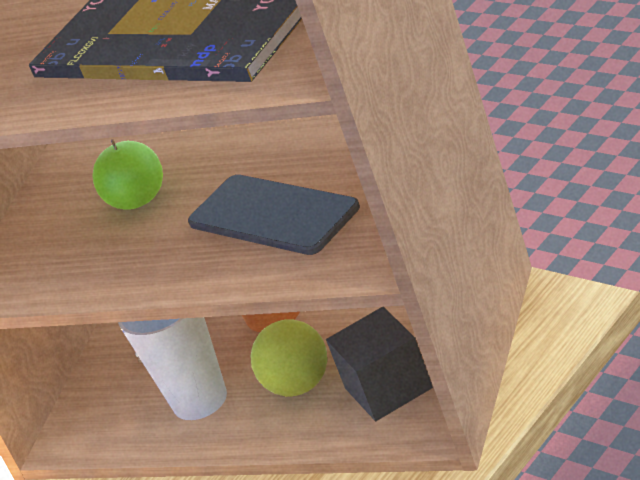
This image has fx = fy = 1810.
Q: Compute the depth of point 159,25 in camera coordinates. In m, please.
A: 1.40
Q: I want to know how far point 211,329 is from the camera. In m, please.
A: 1.70
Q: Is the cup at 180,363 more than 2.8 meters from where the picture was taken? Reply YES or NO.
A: NO
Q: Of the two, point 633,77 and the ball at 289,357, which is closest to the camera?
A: ball at 289,357
